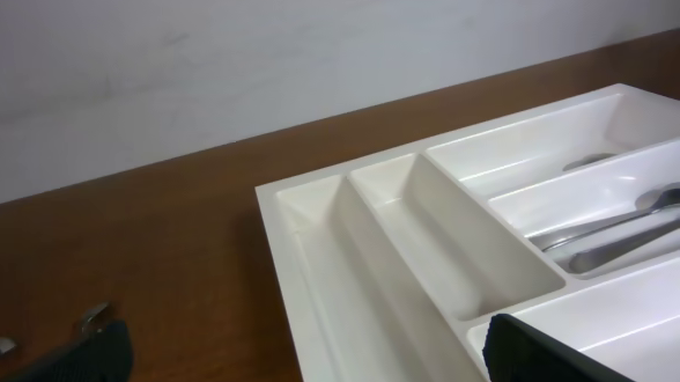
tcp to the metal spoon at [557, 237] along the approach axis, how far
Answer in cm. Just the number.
20.2

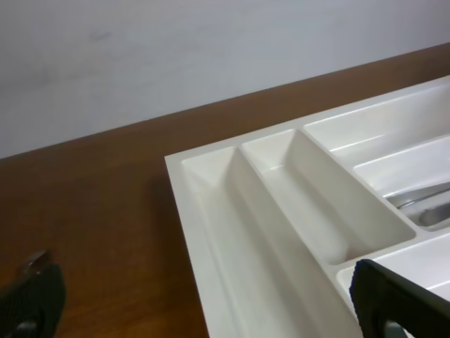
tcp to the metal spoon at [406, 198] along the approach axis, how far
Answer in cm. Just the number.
20.1

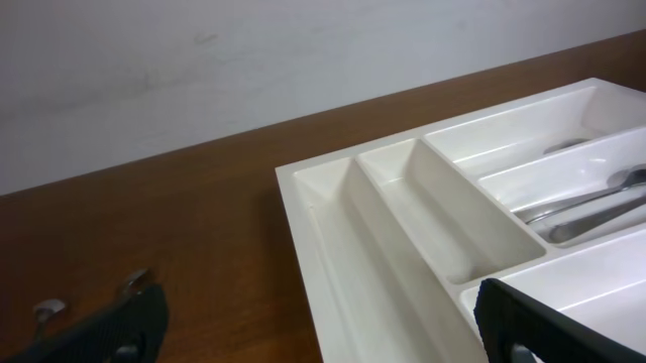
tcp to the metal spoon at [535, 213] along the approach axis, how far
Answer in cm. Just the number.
20.1

